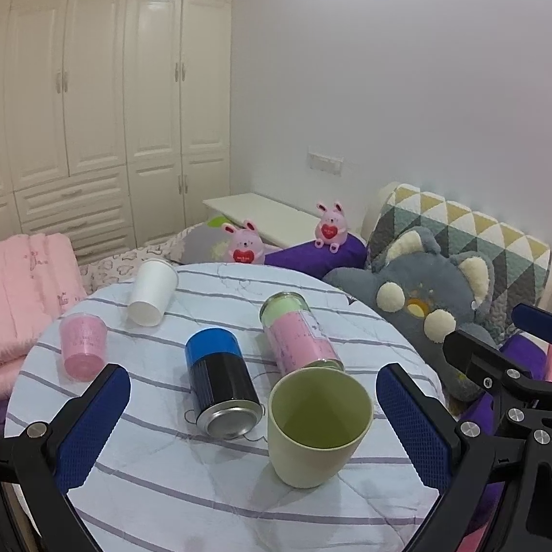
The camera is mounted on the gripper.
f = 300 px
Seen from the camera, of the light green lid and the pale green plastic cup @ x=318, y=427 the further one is the light green lid.
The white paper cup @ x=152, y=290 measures 0.060 metres across.
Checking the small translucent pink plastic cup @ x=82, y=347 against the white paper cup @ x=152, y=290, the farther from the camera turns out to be the white paper cup.
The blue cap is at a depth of 0.305 metres.
